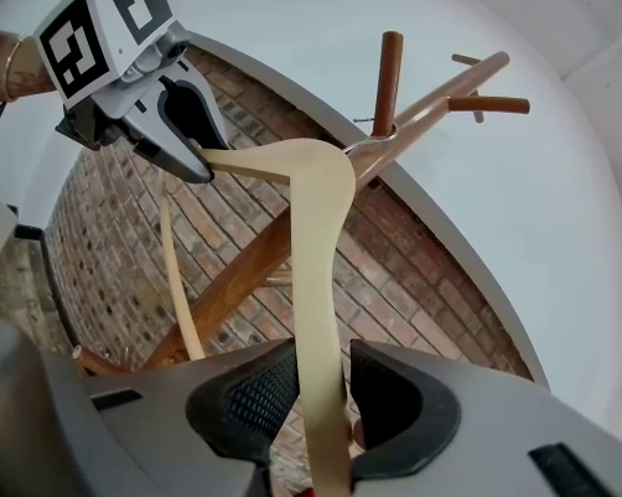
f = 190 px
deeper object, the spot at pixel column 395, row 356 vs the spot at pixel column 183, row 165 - The spot at pixel column 183, row 165.
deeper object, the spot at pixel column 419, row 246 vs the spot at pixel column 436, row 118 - The spot at pixel column 419, row 246.
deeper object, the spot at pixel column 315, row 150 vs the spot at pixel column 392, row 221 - The spot at pixel column 392, row 221.
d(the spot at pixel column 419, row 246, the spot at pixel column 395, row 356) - 44.9 centimetres.
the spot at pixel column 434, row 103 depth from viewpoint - 14.0 centimetres.
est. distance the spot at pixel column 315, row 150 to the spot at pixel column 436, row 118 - 14.5 centimetres.
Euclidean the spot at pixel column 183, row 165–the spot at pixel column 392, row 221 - 44.7 centimetres.
